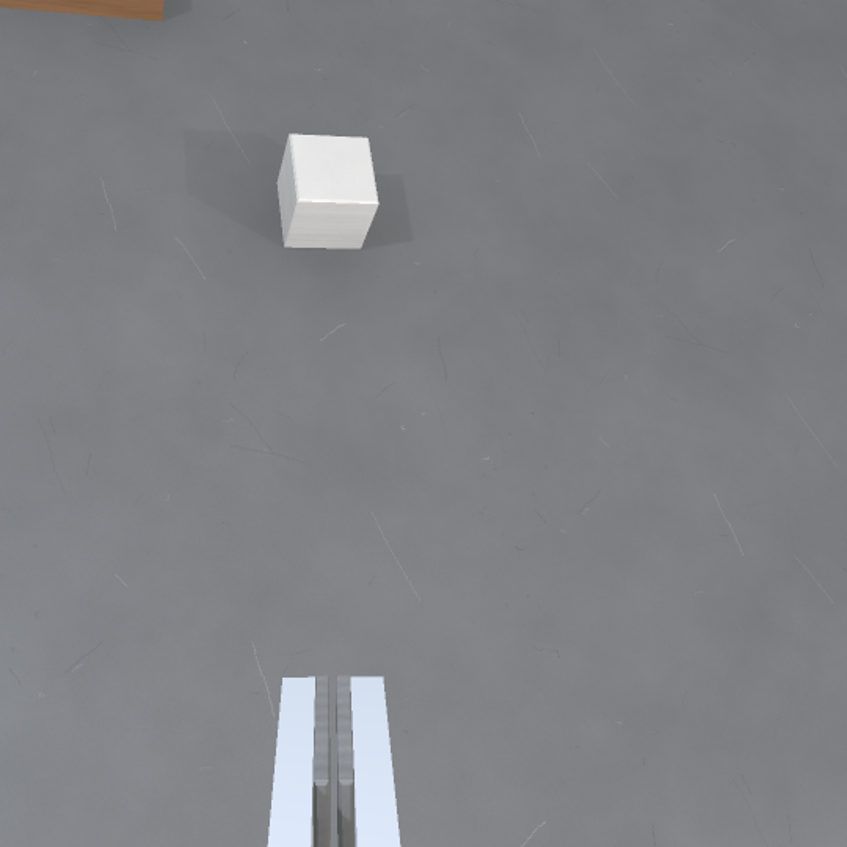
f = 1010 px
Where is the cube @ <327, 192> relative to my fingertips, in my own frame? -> Roughly 1 mm left, 63 mm up and 314 mm forward.
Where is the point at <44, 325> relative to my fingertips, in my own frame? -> Roughly 117 mm left, 10 mm up and 286 mm forward.
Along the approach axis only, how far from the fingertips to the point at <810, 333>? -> Roughly 366 mm.
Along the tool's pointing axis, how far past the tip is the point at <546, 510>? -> 277 mm from the fingertips.
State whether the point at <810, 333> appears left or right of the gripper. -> Right, judging by the image.
